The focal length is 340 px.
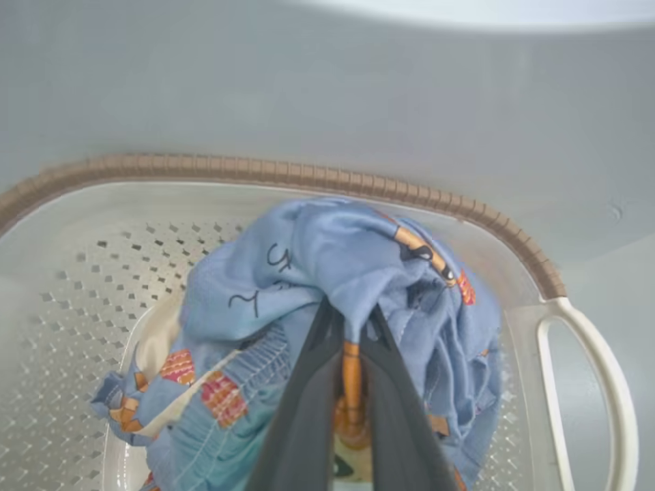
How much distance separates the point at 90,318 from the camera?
211 millimetres

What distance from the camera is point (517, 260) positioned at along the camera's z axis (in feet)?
0.598

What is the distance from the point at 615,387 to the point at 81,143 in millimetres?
256

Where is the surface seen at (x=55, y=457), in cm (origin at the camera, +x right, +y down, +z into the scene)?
(-15.6, 12.2, 19.3)

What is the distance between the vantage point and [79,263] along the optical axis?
0.625 ft

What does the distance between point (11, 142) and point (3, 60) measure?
2.05 inches

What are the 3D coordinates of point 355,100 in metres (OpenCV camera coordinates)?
(0.011, -0.057, 0.130)

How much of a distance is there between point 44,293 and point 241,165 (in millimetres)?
125

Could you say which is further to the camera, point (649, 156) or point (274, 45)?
point (649, 156)

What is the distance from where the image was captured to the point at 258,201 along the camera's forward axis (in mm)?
185

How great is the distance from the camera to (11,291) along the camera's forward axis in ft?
0.527

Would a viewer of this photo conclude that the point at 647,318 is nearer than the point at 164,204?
No

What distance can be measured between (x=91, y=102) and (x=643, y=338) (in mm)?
491

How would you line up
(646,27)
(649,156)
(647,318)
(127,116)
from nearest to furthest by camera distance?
1. (646,27)
2. (127,116)
3. (649,156)
4. (647,318)

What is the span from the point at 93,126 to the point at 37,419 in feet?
0.528

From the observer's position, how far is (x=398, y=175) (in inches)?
7.32

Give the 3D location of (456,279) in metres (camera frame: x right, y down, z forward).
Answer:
(0.051, 0.014, 0.130)

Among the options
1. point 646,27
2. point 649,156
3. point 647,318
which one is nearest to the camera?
point 646,27

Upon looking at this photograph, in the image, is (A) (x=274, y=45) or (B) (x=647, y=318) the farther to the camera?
(B) (x=647, y=318)

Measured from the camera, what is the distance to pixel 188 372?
20.9 centimetres

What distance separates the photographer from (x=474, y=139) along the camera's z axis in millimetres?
157

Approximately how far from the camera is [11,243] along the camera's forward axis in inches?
5.96

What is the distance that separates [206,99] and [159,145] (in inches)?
1.60
